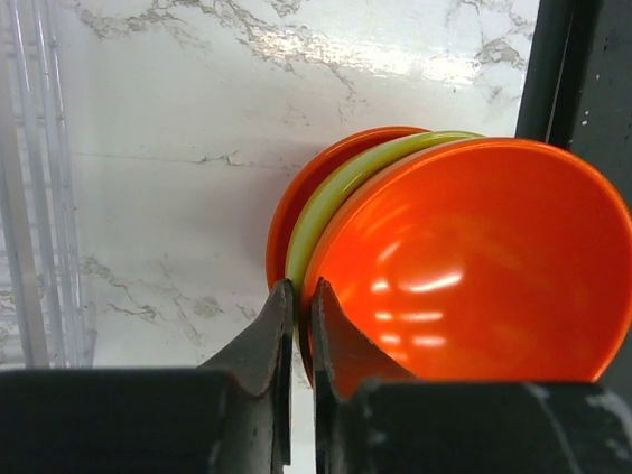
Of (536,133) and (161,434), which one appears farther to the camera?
(536,133)

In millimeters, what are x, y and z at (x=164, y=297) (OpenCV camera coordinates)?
(-82, 32, 234)

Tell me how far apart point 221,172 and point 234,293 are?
0.067 m

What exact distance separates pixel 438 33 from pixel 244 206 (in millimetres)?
137

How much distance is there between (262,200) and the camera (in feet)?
0.763

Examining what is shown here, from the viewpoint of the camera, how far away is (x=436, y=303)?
0.610 feet

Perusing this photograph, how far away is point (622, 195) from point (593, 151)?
0.036 metres

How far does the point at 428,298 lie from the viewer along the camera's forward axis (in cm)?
18.6

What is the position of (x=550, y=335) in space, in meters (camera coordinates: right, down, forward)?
(0.092, 0.039, 0.172)

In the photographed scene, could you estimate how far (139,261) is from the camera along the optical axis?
8.95 inches

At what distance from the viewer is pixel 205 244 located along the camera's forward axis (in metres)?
0.232

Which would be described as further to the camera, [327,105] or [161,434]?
[327,105]

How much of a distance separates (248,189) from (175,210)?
39 millimetres

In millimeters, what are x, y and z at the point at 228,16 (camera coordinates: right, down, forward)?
(-42, -106, 208)

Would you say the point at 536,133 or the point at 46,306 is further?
the point at 536,133

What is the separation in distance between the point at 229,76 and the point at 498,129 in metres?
0.152

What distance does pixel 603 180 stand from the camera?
5.57 inches

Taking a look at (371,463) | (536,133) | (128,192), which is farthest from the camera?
(536,133)

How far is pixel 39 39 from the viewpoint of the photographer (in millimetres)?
195

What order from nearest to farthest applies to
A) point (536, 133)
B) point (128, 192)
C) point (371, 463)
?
point (371, 463) → point (128, 192) → point (536, 133)

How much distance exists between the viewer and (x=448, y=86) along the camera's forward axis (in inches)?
9.39

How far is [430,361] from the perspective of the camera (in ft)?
0.602

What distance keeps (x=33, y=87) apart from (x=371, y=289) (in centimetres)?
17.9
